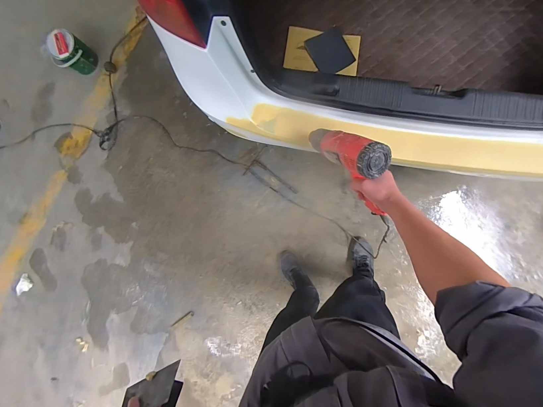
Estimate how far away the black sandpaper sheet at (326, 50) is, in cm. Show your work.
Endpoints: (320, 34), (340, 71)
Actual size ≈ 13.4 cm
Apparent size = √((340 − 320)² + (71 − 34)²) = 42 px
Focal length ≈ 240 px
Distance = focal length × actual size ÷ apparent size = 240 × 13.4 ÷ 42 = 76.6 cm
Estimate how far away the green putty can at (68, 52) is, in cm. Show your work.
Endpoints: (46, 36), (93, 71)
Actual size ≈ 32.0 cm
Apparent size = √((93 − 46)² + (71 − 36)²) = 59 px
Distance = focal length × actual size ÷ apparent size = 240 × 32.0 ÷ 59 = 130.2 cm
